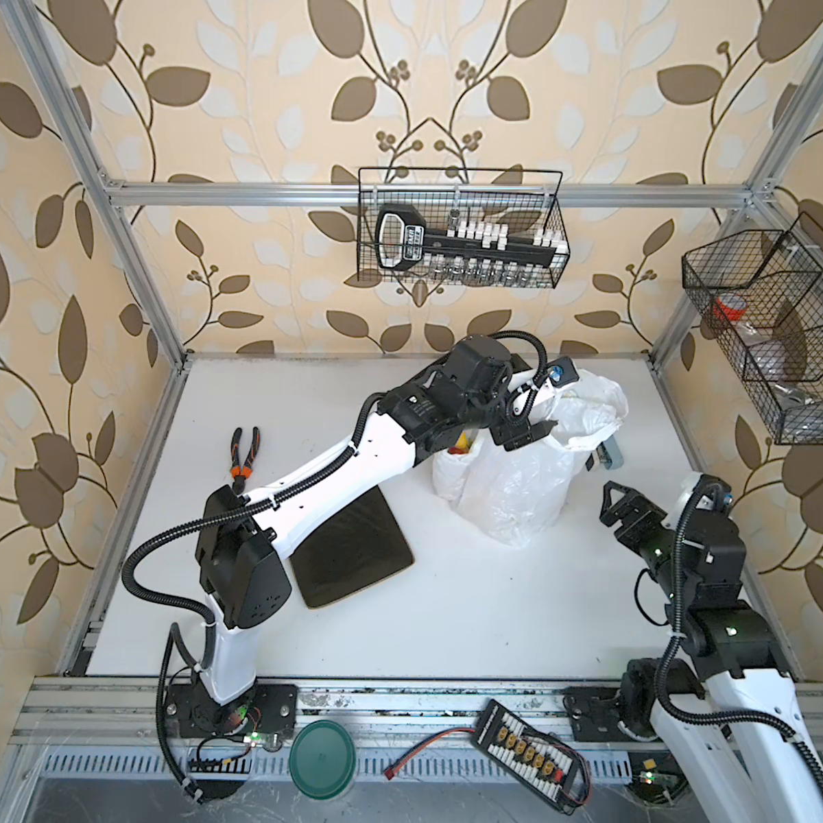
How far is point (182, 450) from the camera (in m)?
1.074
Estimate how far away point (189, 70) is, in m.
0.809
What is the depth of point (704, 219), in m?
0.990
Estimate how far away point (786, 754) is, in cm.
46.0
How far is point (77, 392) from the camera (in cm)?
89.1
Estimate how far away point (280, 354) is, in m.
1.254
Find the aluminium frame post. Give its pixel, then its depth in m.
(43, 55), 0.768 m
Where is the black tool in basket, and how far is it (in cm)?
(403, 243), 86.7 cm
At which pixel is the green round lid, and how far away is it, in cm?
(322, 753), 63.1 cm
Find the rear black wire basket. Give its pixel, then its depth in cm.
(509, 239), 83.0 cm
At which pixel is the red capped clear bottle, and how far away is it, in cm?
(730, 306), 89.4 cm
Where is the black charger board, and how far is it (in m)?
(544, 767), 0.696 m
